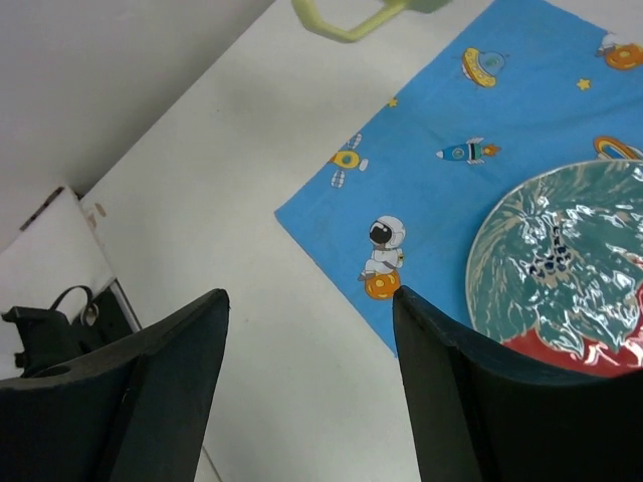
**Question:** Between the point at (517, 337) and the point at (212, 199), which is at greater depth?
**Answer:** the point at (212, 199)

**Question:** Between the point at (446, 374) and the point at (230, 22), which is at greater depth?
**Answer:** the point at (230, 22)

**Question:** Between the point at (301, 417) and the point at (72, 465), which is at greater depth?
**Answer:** the point at (301, 417)

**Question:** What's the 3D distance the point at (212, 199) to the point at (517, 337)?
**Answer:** approximately 365 mm

